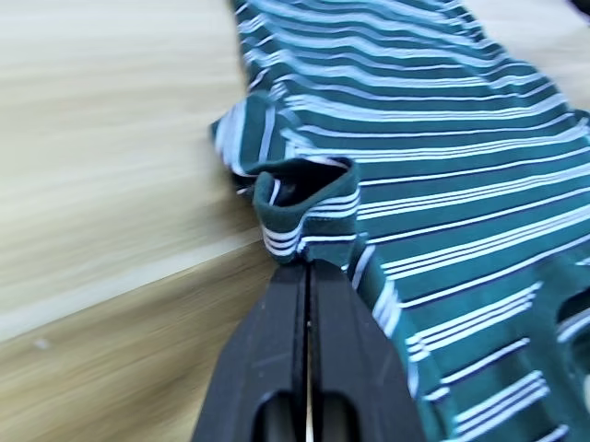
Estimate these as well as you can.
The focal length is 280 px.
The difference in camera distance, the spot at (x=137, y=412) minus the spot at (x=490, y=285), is -0.054 m.
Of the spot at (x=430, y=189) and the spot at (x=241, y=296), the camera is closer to the spot at (x=241, y=296).
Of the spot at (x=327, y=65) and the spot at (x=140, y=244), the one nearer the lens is the spot at (x=140, y=244).
